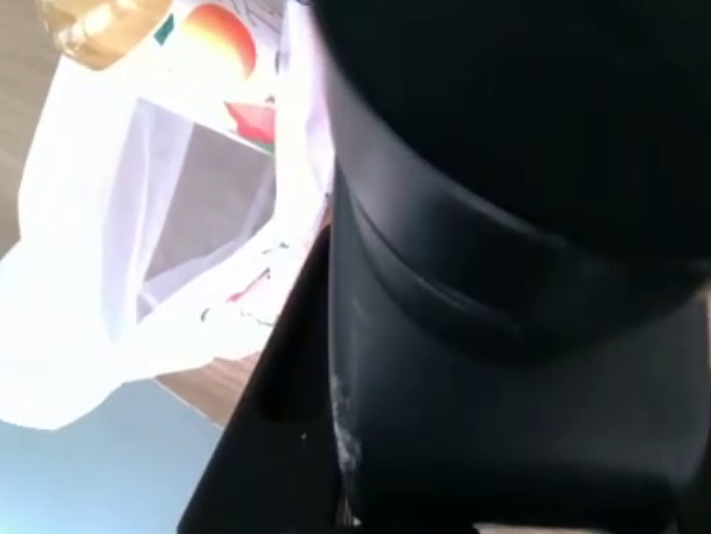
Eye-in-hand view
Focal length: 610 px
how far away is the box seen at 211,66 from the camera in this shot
0.283m.

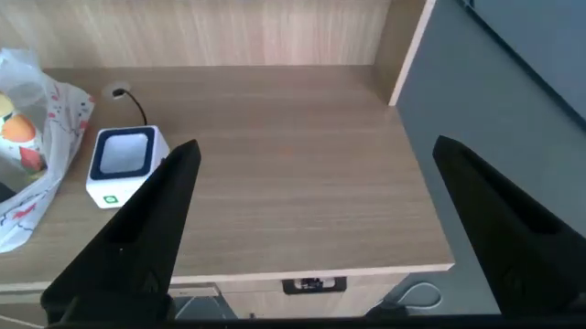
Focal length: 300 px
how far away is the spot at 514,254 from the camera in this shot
0.078m.

